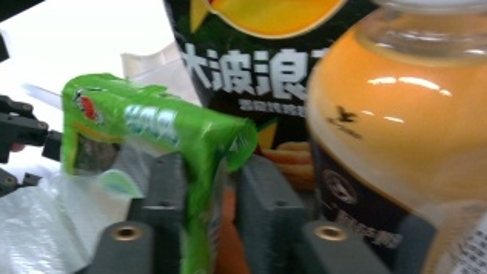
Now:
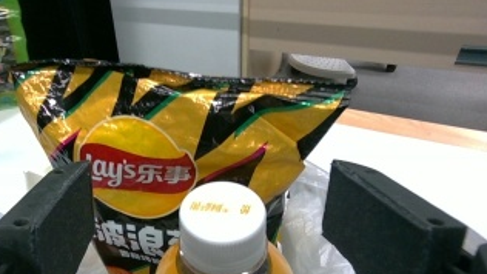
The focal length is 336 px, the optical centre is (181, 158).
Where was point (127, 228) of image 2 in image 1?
[255, 58]
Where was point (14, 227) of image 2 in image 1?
on the gripper
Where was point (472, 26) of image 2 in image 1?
out of view
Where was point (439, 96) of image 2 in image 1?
out of view
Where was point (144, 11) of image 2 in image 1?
out of view
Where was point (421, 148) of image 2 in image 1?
out of view
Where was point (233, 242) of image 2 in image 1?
out of view
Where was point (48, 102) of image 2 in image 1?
out of view
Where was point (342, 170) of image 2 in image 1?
on the gripper
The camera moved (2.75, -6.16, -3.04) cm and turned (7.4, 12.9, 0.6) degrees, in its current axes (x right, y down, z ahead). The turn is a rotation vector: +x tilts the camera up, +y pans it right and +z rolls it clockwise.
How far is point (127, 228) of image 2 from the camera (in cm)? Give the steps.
Match in image 1: (255, 58)
Lens distortion: small
Without the rotation = (255, 58) rotated by (-7.4, -12.9, -0.6) degrees = (176, 105)
Shift in y = 105 - 228 = -123 px
Pixels from centre = 105 - 158 = -53 px
Depth = (focal length · move down - pixels from centre · move ahead) / shift = (336 · (-6.16) - (-53) · (-3.04)) / (-123) = (-2069.76 - 161.12) / (-123) = -2230.88 / (-123) = 18.1 cm
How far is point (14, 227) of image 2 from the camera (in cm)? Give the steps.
Match in image 1: it moves with the camera, so can't triangulate
Estimated depth ≈ 6.5 cm
